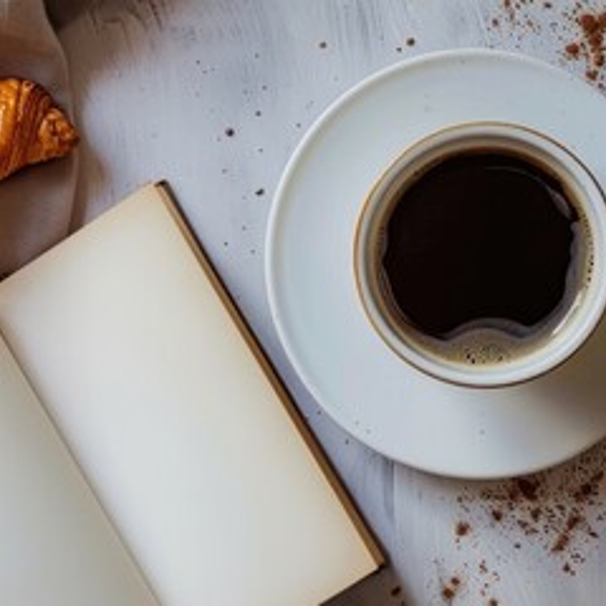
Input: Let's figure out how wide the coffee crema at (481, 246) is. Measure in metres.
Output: Somewhere near 0.07 metres.
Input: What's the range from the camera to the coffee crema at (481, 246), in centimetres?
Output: Roughly 78 centimetres.
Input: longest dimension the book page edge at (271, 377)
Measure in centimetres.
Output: Approximately 17 centimetres.
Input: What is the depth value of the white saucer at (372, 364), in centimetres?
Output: About 80 centimetres.
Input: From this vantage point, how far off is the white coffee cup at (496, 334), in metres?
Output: I'd estimate 0.79 metres.
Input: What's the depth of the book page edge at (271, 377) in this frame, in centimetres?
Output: Maybe 84 centimetres.
